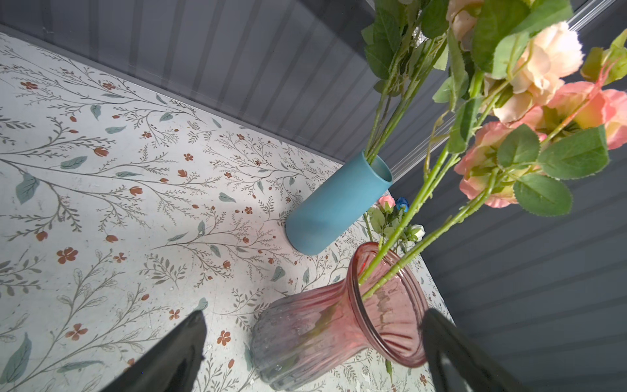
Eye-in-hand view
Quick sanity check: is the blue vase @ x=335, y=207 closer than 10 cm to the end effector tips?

no

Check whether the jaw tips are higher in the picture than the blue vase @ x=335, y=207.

no

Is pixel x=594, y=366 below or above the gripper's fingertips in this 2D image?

below

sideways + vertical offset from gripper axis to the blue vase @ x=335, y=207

3.6 cm to the right, 9.3 cm down

